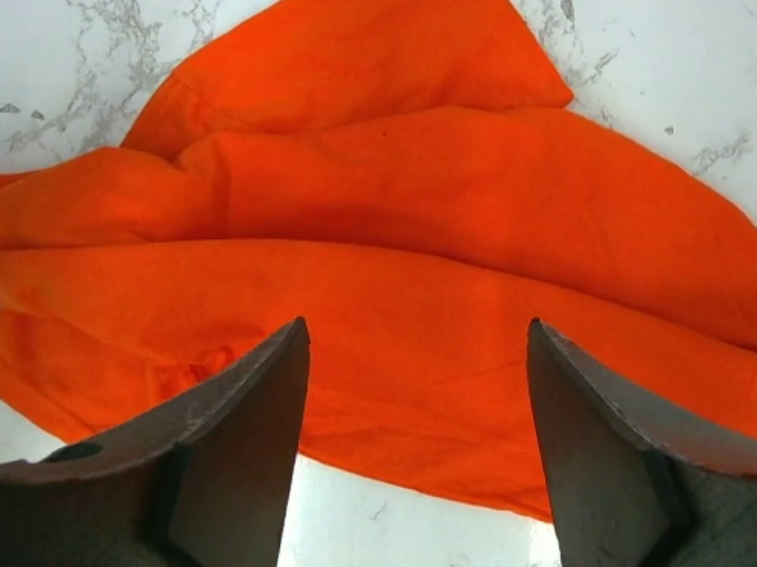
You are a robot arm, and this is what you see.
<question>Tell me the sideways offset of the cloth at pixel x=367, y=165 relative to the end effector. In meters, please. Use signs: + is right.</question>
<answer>-0.028</answer>
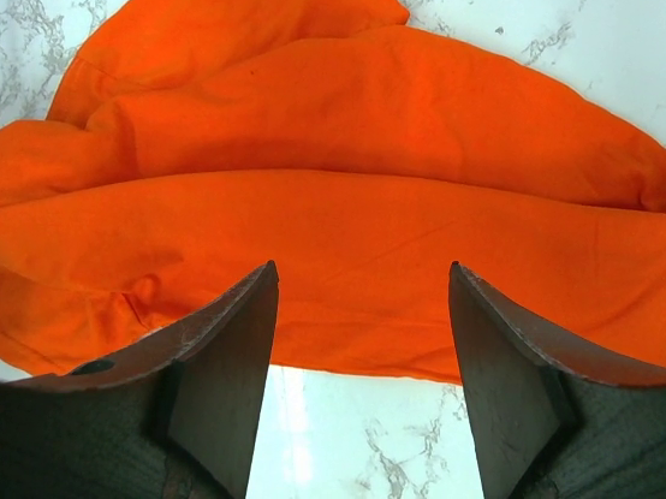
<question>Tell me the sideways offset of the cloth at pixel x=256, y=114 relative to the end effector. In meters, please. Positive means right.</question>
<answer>-0.070</answer>
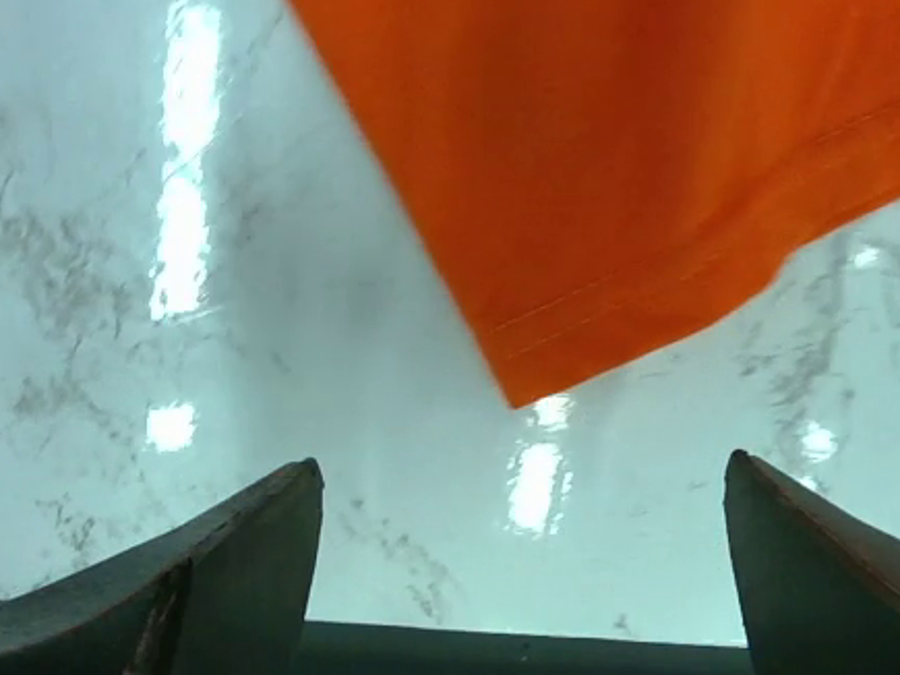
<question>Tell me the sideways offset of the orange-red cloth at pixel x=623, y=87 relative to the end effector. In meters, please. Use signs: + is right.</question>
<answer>0.021</answer>
